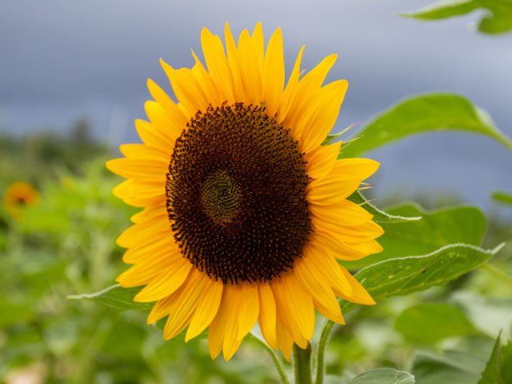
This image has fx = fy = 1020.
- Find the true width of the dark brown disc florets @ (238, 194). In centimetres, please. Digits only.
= 8.1
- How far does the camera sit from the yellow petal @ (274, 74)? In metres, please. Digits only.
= 0.451
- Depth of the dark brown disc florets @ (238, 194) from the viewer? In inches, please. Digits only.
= 18.4
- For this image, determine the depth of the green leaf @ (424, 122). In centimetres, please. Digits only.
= 60.4
